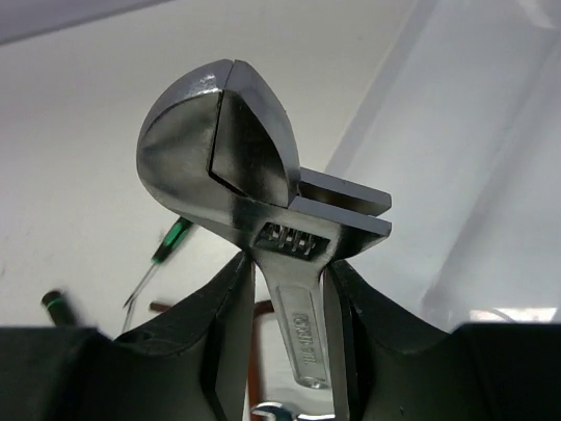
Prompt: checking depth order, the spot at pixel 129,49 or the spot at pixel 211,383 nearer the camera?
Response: The spot at pixel 211,383.

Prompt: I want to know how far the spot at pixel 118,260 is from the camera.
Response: 372 millimetres.

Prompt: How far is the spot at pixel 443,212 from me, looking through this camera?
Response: 286 millimetres.

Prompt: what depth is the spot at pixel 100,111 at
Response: 425 millimetres.

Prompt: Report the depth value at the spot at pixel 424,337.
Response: 72 millimetres.

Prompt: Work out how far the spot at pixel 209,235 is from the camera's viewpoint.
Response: 347 millimetres.

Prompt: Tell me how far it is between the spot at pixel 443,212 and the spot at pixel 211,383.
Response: 253 millimetres.

